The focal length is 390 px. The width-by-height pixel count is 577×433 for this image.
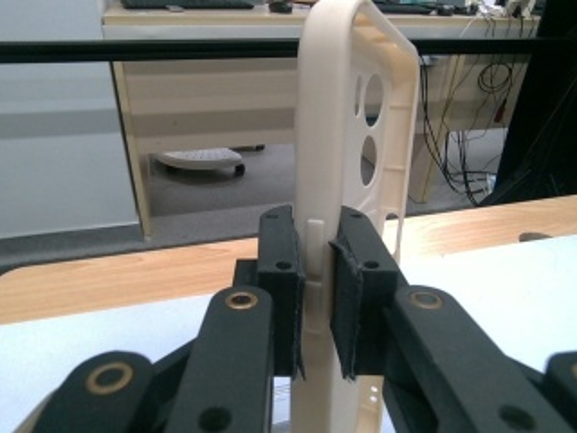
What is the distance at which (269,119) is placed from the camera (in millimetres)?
1364

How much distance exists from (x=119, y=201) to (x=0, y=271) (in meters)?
0.421

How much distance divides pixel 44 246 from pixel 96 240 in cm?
16.6

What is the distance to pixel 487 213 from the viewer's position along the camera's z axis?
1.593ft

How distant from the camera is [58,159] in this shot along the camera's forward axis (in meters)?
1.182

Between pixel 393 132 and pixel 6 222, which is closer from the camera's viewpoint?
pixel 393 132

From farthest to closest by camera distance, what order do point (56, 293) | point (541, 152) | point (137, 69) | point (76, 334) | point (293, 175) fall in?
1. point (293, 175)
2. point (541, 152)
3. point (137, 69)
4. point (56, 293)
5. point (76, 334)

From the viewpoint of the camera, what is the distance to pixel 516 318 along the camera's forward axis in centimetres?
30.7

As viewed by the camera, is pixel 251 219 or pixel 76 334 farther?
pixel 251 219

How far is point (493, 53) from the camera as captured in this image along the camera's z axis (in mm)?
1127

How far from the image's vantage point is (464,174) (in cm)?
177.0

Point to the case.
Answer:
[343, 136]

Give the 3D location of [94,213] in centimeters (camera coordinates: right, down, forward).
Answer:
(-66.8, -0.9, 131.4)

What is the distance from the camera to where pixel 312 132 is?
0.258ft

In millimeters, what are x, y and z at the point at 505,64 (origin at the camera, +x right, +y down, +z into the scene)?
(820, -577, 1505)

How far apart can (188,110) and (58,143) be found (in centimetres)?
40.8

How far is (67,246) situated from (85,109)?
0.477m

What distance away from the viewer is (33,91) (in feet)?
3.498
